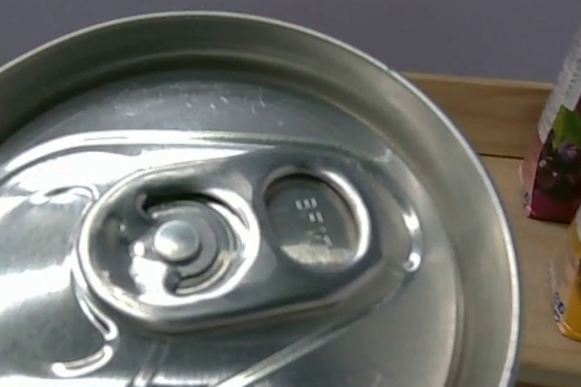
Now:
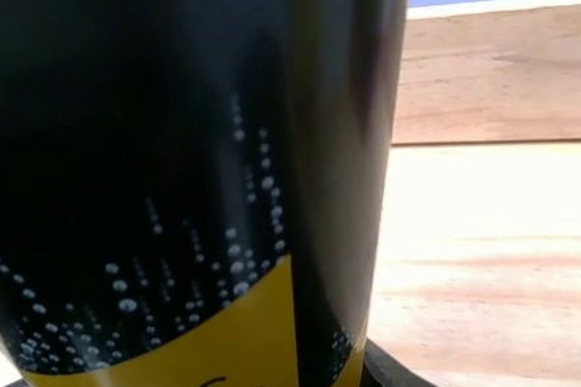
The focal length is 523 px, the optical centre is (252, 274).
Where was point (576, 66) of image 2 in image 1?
[477, 115]
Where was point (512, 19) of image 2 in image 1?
[449, 87]
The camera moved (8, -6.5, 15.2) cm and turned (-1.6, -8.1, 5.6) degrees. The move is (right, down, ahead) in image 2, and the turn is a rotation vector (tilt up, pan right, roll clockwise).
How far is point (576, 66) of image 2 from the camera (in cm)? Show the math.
In image 1: (477, 115)
Lens distortion: small
With the camera's turn undone = (477, 115) rotated by (1.6, 8.1, -5.6) degrees = (554, 60)
Parallax in x = 554 - 576 = -22 px
Pixels from centre = 554 - 252 = 302 px
Depth = (focal length · move right - pixels from centre · move ahead) / parallax = (523 · 8 - 302 · 15.2) / (-22) = (4184 - 4590.4) / (-22) = -406.4 / (-22) = 18.5 cm
